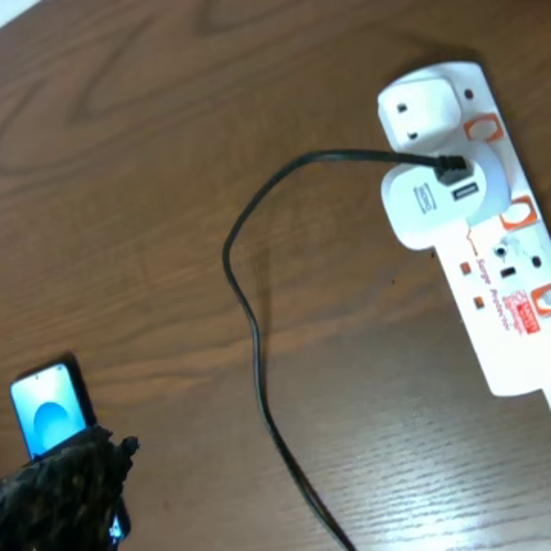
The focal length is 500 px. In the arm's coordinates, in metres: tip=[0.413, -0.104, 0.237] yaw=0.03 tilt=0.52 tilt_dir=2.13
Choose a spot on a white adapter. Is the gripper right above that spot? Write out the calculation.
White adapter: at (472, 216)
Where the gripper would land: (452, 332)
Gap right in the picture ≈ 0.015 m
Gap up in the picture ≈ 0.070 m
Picture right, in the arm's axes = (cos(yaw), sin(yaw)) = (cos(0.03), sin(0.03)) = (1.000, 0.030)
Picture up, in the arm's axes = (-sin(yaw), cos(yaw)) = (-0.030, 1.000)
Move = gap right × picture right + gap up × picture up = 0.015 × (1.000, 0.030) + 0.070 × (-0.030, 1.000) = (0.013, 0.070) m
Target = tip + move = (0.413, -0.104) + (0.013, 0.070) = (0.426, -0.034) m
Distance to move = √(0.013² + 0.070²) = 0.071 m
Lined up (within 0.02 m)? 0.071 ≥ 0.02, so no
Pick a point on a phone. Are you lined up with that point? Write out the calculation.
Phone: at (51, 400)
Where the gripper would land: (452, 332)
Gap right in the picture ≈ -0.336 m
Gap up in the picture ≈ -0.068 m
Picture right, in the arm's axes = (cos(yaw), sin(yaw)) = (cos(0.03), sin(0.03)) = (1.000, 0.030)
Picture up, in the arm's axes = (-sin(yaw), cos(yaw)) = (-0.030, 1.000)
Move = gap right × picture right + gap up × picture up = -0.336 × (1.000, 0.030) + (-0.068) × (-0.030, 1.000) = (-0.334, -0.078) m
Target = tip + move = (0.413, -0.104) + (-0.334, -0.078) = (0.079, -0.182) m
Distance to move = √((-0.334)² + (-0.078)²) = 0.343 m
Lined up (within 0.02 m)? 0.343 ≥ 0.02, so no
